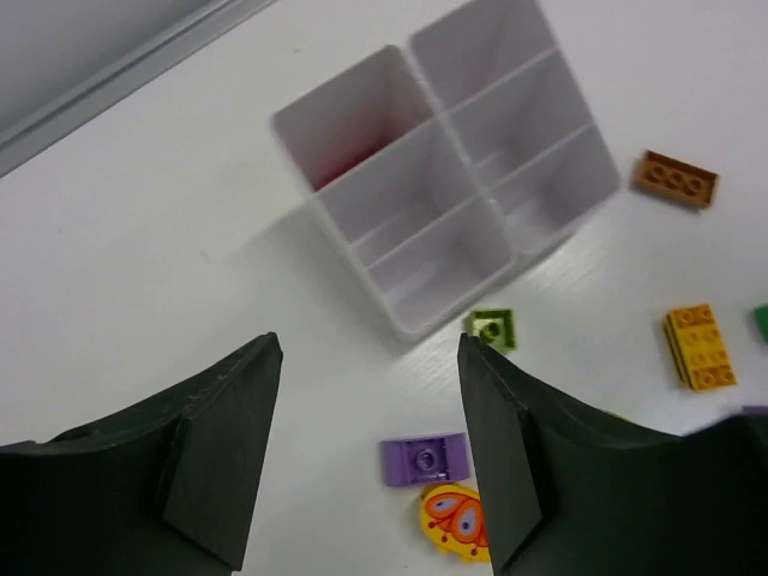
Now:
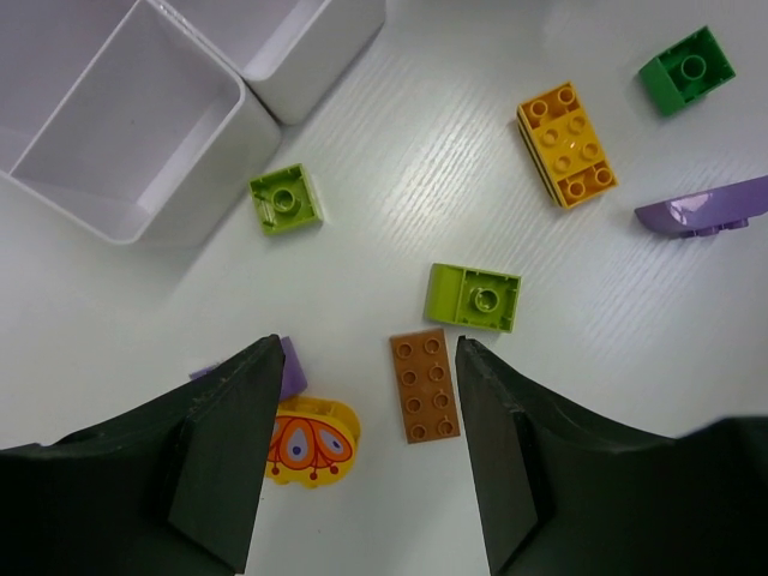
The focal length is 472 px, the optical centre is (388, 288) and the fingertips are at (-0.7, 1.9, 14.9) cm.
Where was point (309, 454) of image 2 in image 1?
[474, 531]
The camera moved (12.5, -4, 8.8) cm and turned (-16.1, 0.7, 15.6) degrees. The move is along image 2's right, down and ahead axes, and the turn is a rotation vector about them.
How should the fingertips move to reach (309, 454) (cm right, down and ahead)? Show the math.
In image 1: (474, 531)
Lens distortion: small
Without the rotation = (474, 531) rotated by (16.1, -0.7, -15.6) degrees = (500, 355)
Parallax in x = 500 - 309 = 191 px
Pixels from centre = 500 - 388 = 112 px
Depth = (focal length * move right - pixels from centre * move ahead) / parallax = (472 * 12.5 - 112 * 8.8) / 191 = (5900 - 985.6) / 191 = 4914.4 / 191 = 25.7 cm
Right of the camera = (x - centre x) * depth / focal length = (309 - 388) * 25.7 / 472 = -4.3 cm
Down from the camera = (y - centre y) * depth / focal length = (454 - 288) * 25.7 / 472 = 9.0 cm
Offset = (right, down, depth) - fingertips = (-4.3, 9.0, 25.7) - (-0.7, 1.9, 14.9) = (-3.6, 7.1, 10.8) cm
Is that point where the fingertips would close? no
